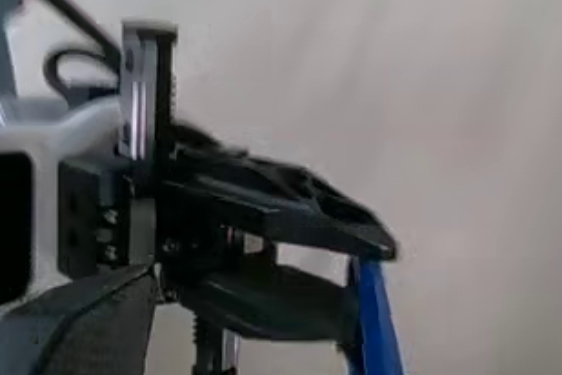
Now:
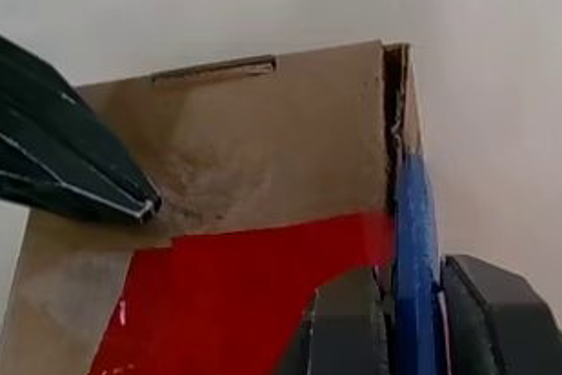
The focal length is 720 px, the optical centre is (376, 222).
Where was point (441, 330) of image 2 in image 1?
on the gripper
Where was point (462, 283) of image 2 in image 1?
on the gripper
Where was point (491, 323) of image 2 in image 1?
on the gripper
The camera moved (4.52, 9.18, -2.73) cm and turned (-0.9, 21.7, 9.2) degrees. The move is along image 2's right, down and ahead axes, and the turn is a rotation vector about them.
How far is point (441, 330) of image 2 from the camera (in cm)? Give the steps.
Same point in image 1: it moves with the camera, so can't triangulate
Estimated depth ≈ 8.5 cm
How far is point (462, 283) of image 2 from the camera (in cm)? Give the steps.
Same point in image 1: it moves with the camera, so can't triangulate
Estimated depth ≈ 8.5 cm
